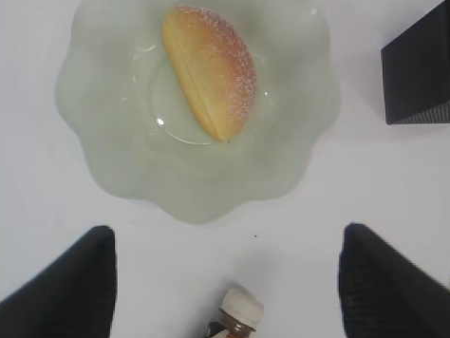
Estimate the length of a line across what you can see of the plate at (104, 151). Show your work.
True size: about 21.2 cm
Opposite edges: (71, 34), (325, 129)
Size in pixels = sqrt((325 - 71)^2 + (129 - 34)^2) = 271 px
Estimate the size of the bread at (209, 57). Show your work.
True size: about 11.0 cm
Opposite edges: (185, 5), (242, 129)
Size in pixels = sqrt((242 - 185)^2 + (129 - 5)^2) = 136 px
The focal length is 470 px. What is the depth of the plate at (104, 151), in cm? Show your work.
Distance = focal length * true size / size in pixels = 470 * 21.2 / 271 = 36.8 cm
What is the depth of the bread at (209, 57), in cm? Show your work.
Distance = focal length * true size / size in pixels = 470 * 11.0 / 136 = 38.0 cm
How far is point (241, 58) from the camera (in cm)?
36.1
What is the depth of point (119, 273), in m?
0.39
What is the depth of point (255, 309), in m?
0.36
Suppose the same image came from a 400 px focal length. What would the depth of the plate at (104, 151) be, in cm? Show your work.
Distance = focal length * true size / size in pixels = 400 * 21.2 / 271 = 31.3 cm
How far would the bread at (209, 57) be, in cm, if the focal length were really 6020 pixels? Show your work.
Distance = focal length * true size / size in pixels = 6020 * 11.0 / 136 = 486.9 cm
